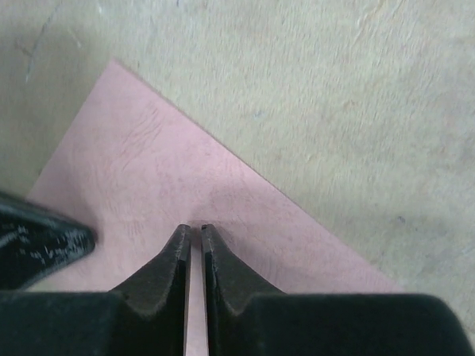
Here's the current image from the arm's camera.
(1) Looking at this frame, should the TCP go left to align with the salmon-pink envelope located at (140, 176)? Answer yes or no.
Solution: yes
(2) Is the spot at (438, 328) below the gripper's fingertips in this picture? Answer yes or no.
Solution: yes
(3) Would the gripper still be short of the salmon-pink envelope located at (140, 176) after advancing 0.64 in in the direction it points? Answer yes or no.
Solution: yes
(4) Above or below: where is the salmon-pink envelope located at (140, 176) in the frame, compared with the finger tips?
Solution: above
